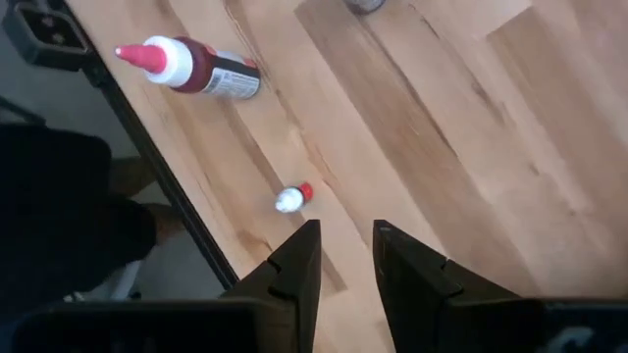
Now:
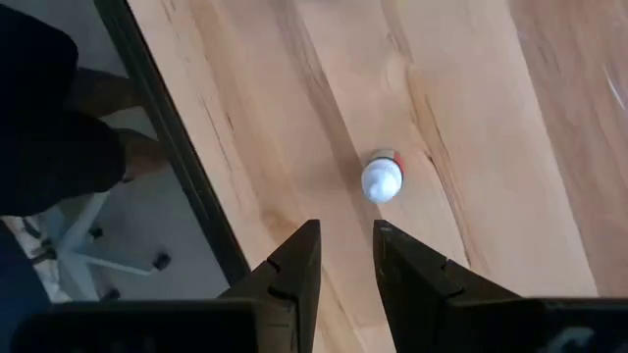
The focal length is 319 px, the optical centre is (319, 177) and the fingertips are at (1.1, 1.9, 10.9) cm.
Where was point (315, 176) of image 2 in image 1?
[264, 205]
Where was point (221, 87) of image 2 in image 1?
[199, 159]
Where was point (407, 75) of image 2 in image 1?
[302, 136]
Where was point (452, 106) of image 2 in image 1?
[330, 149]
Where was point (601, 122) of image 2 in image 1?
[411, 145]
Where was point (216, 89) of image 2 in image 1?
[196, 160]
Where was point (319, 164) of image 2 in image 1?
[264, 197]
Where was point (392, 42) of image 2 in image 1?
[289, 120]
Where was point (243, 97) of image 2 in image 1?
[213, 162]
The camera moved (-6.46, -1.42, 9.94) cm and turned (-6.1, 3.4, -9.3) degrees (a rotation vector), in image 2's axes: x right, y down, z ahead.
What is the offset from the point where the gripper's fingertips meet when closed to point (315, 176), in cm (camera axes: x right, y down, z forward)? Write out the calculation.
In image 1: (264, 205)
Lens distortion: small
With the camera's turn undone = (264, 205) rotated by (6.1, -3.4, 9.3) degrees = (243, 160)
Parallax in x = 243 − 315 = -72 px
Pixels from centre = 243 − 319 = -76 px
Depth = (focal length × move right − pixels from centre × move ahead) ÷ parallax = (319 × (-6.46) − (-76) × 9.94) ÷ (-72) = (-2060.74 − (-755.44)) ÷ (-72) = -1305.3 ÷ (-72) = 18.1 cm
Right of the camera = (x − centre x) × depth ÷ focal length = (315 − 319) × 18.1 ÷ 319 = -0.2 cm
Down from the camera = (y − centre y) × depth ÷ focal length = (176 − 177) × 18.1 ÷ 319 = -0.1 cm
From the fingertips = (right, down, depth) − fingertips = (-0.2, -0.1, 18.1) − (1.1, 1.9, 10.9) = (-1.3, -2.0, 7.2) cm
Between the fingers? no
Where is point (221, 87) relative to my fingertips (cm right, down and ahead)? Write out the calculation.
In image 1: (199, 159)
Lens distortion: small
With the camera's turn undone = (199, 159) rotated by (6.1, -3.4, 9.3) degrees = (182, 102)
Parallax in x = 182 − 221 = -39 px
Pixels from centre = 182 − 319 = -137 px
Depth = (focal length × move right − pixels from centre × move ahead) ÷ parallax = (319 × (-6.46) − (-137) × 9.94) ÷ (-39) = (-2060.74 − (-1361.78)) ÷ (-39) = -698.96 ÷ (-39) = 17.9 cm
Right of the camera = (x − centre x) × depth ÷ focal length = (221 − 319) × 17.9 ÷ 319 = -5.5 cm
Down from the camera = (y − centre y) × depth ÷ focal length = (87 − 177) × 17.9 ÷ 319 = -5.1 cm
From the fingertips = (right, down, depth) − fingertips = (-5.5, -5.1, 17.9) − (1.1, 1.9, 10.9) = (-6.6, -7.0, 7.0) cm
Between the fingers? no
